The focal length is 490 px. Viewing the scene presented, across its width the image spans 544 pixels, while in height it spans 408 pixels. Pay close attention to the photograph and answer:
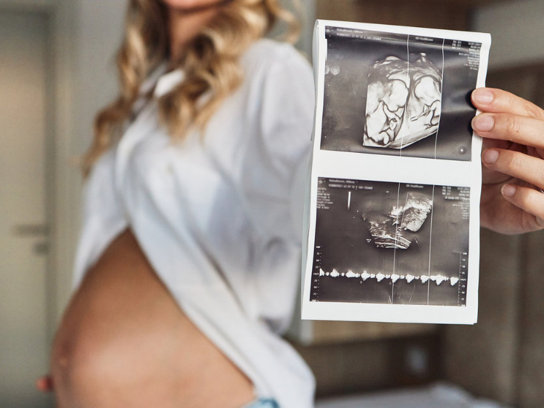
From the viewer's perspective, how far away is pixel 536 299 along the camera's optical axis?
45.6 inches

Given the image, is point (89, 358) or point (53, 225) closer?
point (89, 358)

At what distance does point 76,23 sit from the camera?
1972 mm

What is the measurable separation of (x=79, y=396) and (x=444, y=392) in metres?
1.06

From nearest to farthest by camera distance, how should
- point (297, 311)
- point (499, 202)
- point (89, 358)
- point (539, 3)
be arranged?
point (499, 202)
point (89, 358)
point (539, 3)
point (297, 311)

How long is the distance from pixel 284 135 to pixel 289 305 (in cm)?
30

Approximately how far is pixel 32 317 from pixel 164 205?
1771mm

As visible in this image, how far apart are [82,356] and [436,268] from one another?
0.47 m

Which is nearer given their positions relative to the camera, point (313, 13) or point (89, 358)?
point (89, 358)

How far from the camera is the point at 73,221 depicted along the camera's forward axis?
6.85 feet

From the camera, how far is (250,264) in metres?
0.71

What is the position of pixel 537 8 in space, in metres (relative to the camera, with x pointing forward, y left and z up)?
(1.13, -0.60, 0.44)

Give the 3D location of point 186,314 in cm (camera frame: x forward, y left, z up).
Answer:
(65, 11, -15)

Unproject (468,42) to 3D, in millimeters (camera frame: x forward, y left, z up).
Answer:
(375, -148, 122)

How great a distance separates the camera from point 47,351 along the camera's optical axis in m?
2.14

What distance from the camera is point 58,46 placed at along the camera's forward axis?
1.99 meters

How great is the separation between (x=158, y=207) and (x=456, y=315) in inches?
17.2

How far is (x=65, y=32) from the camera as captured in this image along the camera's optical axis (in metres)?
1.98

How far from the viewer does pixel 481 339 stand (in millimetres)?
1296

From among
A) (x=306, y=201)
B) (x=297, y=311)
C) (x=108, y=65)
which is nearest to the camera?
(x=306, y=201)

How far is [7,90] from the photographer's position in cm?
196

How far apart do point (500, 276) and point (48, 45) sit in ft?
6.24

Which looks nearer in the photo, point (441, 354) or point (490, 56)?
point (490, 56)
